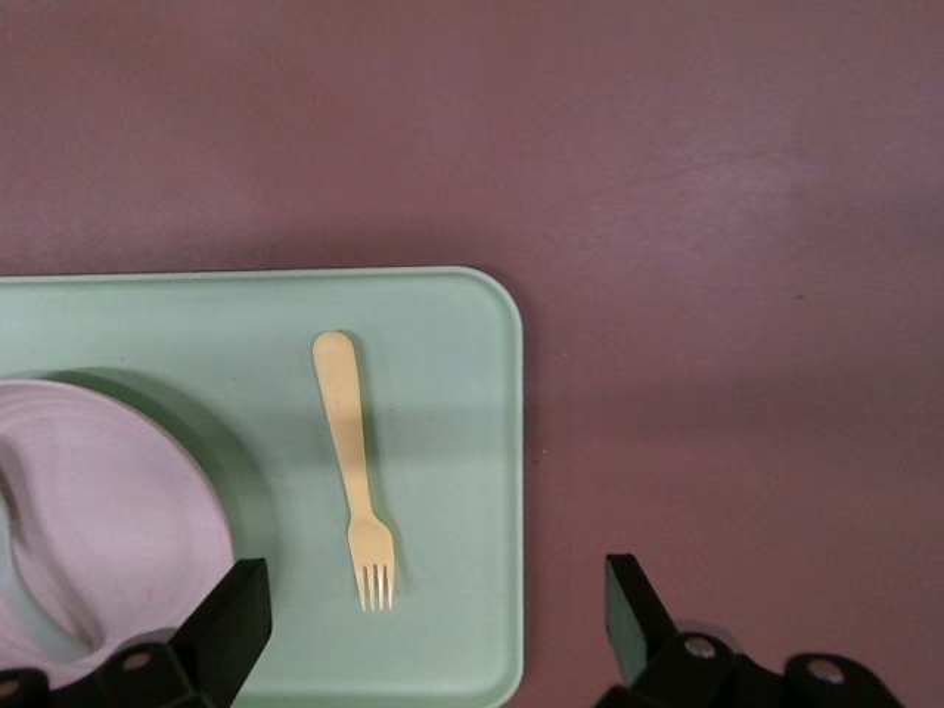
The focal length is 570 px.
| range to the plate at (123, 546) from gripper tips | 25.6 cm |
| range to the tray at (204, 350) from gripper tips | 20.5 cm |
| range to the fork at (332, 350) from gripper tips | 16.2 cm |
